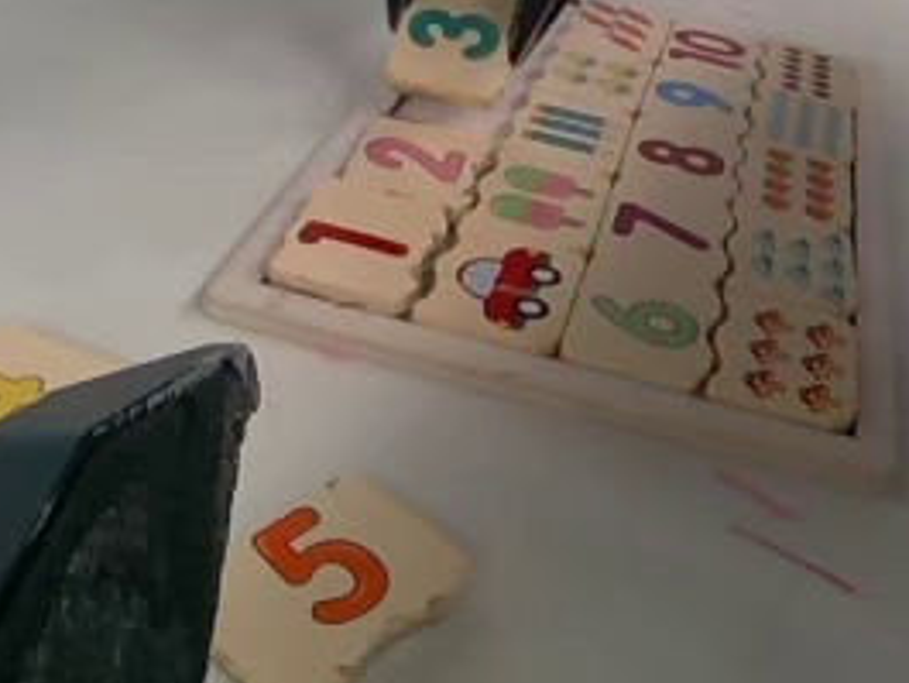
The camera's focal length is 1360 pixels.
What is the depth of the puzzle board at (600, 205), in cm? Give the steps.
Real size ≈ 12.5 cm
Opposite edges: (332, 134), (889, 283)
Apparent size = √((889 − 332)² + (283 − 134)²) = 577 px
Depth = focal length × real size ÷ apparent size = 1360 × 12.5 ÷ 577 = 29.5 cm
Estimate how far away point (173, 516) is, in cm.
8.6
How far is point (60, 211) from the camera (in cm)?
25.6
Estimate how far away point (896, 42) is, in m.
0.43
